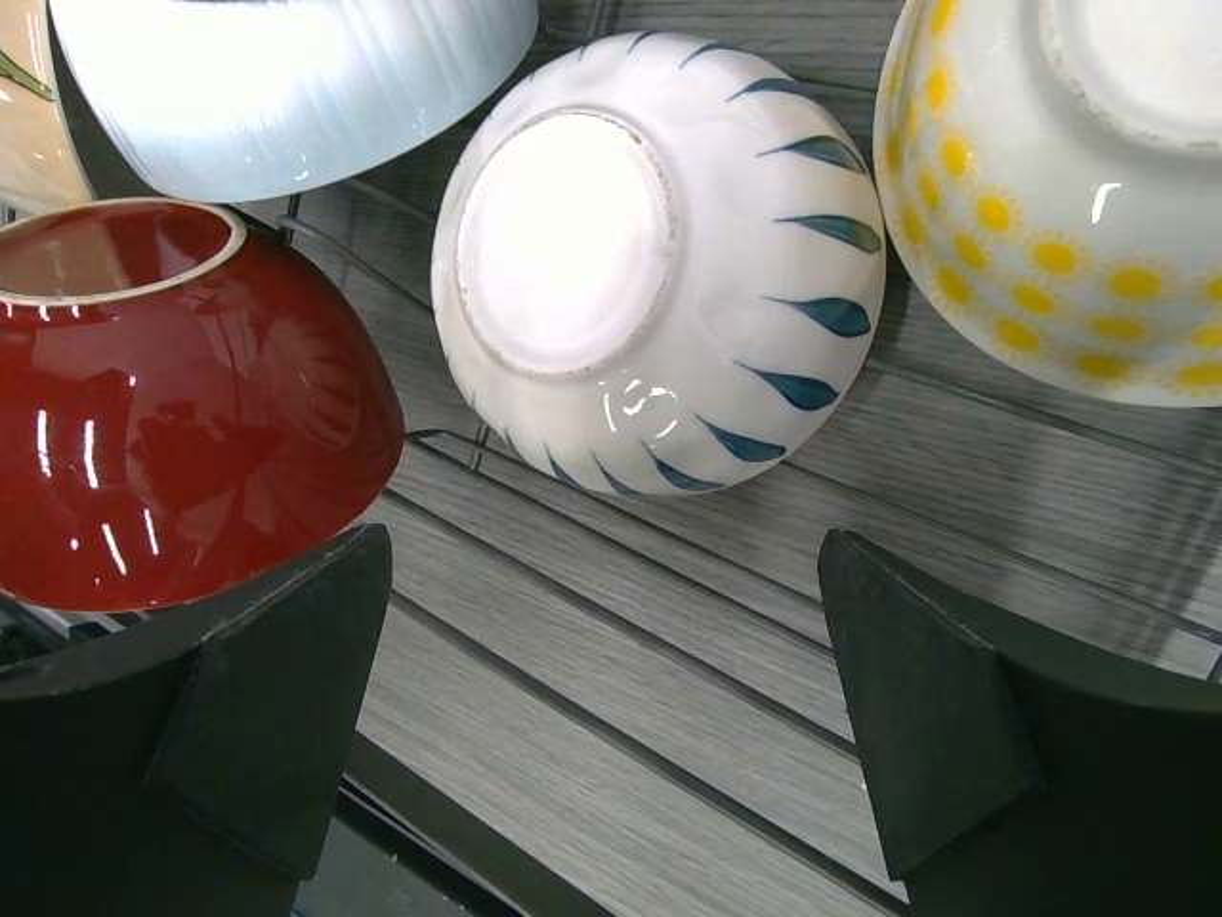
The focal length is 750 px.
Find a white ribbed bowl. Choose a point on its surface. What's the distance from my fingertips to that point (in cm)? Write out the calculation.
Where the fingertips would meet: at (599, 548), depth ~ 14.9 cm
White ribbed bowl: at (235, 100), depth ~ 15.2 cm
Ahead = object depth - fingertip depth = 15.2 - 14.9 = 0.3 cm
Right of the fingertips ~ -7.5 cm
Down from the fingertips ~ -9.2 cm
Distance = sqrt(ahead**2 + right**2 + down**2) = sqrt(0.3**2 + (-7.5)**2 + (-9.2)**2) = 11.9 cm
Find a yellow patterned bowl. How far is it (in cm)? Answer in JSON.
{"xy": [1051, 128], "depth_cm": 11.0}
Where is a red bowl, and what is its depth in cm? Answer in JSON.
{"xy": [201, 421], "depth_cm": 16.1}
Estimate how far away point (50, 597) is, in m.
0.157
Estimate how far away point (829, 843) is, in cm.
21.4
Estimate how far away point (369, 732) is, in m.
0.307
